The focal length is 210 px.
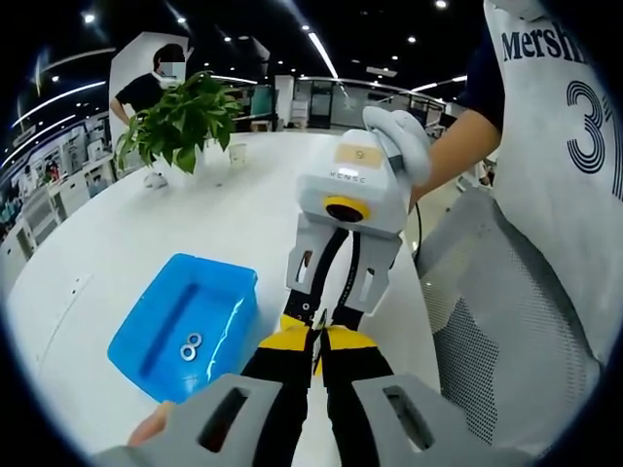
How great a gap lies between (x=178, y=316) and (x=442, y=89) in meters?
6.863

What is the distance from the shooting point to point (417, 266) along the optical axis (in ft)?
1.091

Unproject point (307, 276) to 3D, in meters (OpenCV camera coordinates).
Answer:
(-0.007, 0.034, 0.161)

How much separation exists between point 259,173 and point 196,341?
555 mm

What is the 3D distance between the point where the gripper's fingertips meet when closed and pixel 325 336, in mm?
8

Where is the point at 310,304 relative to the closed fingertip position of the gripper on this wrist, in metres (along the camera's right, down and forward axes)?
(-0.008, -0.004, 0.039)

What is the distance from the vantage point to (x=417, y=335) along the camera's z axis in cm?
20.7

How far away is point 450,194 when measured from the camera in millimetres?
2926

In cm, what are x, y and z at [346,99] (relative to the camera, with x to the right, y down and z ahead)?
(91.3, -404.5, 517.5)

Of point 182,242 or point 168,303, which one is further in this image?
point 182,242

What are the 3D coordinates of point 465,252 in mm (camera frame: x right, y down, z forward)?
(226, 27, 249)

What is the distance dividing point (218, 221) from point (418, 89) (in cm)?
673.7

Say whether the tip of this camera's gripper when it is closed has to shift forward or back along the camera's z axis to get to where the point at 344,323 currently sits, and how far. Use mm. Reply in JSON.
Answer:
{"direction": "forward", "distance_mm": 29}

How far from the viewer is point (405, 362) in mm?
178

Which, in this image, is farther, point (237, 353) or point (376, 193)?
point (237, 353)

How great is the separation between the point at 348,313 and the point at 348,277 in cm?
2.8

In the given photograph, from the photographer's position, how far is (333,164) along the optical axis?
10.5cm

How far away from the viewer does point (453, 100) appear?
4162mm

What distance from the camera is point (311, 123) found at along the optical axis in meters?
5.723

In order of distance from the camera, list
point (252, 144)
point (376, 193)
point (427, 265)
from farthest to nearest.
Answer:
point (252, 144), point (427, 265), point (376, 193)

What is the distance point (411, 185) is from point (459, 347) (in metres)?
0.234

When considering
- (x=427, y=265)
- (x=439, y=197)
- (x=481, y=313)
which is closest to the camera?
(x=481, y=313)

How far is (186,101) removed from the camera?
38.6 cm

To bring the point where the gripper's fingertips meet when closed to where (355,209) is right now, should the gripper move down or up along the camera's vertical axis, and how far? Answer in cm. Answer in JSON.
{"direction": "up", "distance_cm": 7.2}

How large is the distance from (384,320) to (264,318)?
0.145 metres

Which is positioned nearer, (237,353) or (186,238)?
(237,353)

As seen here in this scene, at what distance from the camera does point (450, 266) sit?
0.271 meters
